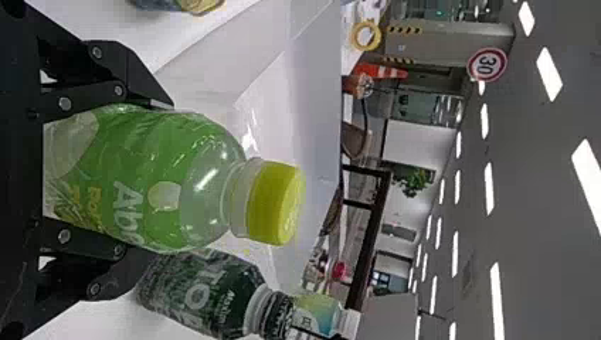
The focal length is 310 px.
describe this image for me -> A sideways view from a gripper shows black jaws around a green-labelled bottle with a yellow cap, a dark-labelled bottle next to it on a white surface, and a large indoor space with ceiling lights behind.
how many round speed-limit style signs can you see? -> Just one
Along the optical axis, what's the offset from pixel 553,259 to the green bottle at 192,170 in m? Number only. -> -3.21
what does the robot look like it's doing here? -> It seems to be gripping a drink bottle to pick it up or move it.
